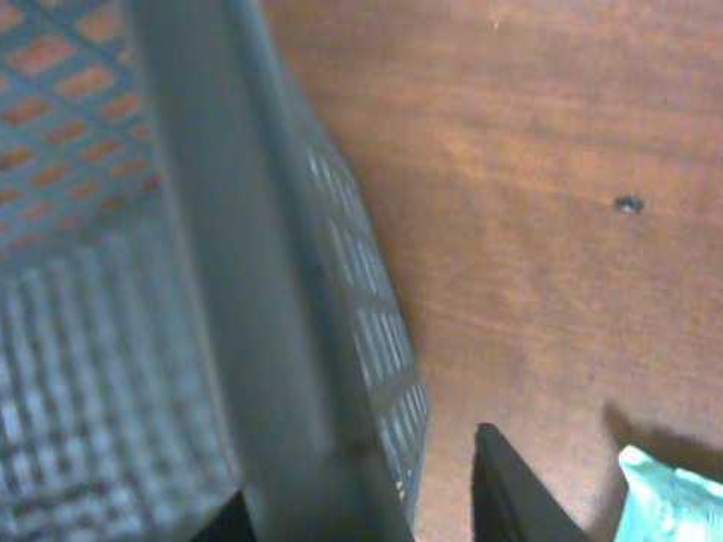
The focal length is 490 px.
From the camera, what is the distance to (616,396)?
0.29m

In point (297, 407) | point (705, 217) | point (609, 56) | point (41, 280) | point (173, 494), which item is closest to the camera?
point (297, 407)

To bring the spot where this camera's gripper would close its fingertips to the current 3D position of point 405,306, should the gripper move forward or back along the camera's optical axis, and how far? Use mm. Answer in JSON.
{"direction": "forward", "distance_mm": 237}

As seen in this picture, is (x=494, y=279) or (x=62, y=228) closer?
(x=494, y=279)

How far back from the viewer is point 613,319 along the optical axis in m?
0.29

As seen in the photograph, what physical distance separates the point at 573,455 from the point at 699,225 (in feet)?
0.54

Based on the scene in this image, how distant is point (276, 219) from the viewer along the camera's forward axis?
0.191 ft

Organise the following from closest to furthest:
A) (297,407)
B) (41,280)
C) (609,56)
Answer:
1. (297,407)
2. (609,56)
3. (41,280)

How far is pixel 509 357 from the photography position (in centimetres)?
31.0

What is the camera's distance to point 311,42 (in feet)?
1.21

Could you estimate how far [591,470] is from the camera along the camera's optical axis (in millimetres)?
291

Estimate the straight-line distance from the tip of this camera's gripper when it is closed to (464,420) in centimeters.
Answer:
23.7

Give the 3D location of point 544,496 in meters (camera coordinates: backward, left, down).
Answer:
(-0.065, -0.025, 0.031)

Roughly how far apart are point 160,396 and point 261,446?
328mm

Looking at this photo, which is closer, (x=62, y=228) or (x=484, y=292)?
(x=484, y=292)

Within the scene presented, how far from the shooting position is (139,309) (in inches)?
14.09

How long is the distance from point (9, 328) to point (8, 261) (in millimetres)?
52

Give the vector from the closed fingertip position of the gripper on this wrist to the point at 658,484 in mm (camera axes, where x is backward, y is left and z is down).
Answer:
(-162, -157, 83)

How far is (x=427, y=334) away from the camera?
1.072ft

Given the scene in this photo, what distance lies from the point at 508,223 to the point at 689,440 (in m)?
0.17

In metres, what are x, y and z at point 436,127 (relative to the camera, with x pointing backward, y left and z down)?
(-0.336, -0.052, -0.100)

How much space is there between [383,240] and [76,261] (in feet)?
0.74

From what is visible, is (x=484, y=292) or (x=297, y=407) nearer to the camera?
(x=297, y=407)

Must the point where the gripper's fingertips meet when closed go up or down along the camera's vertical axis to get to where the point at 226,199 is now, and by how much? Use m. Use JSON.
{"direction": "up", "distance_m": 0.043}

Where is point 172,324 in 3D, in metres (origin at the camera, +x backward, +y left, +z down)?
(-0.352, 0.132, 0.037)

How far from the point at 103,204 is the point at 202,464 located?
0.19 m

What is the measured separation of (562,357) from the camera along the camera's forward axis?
0.30 meters
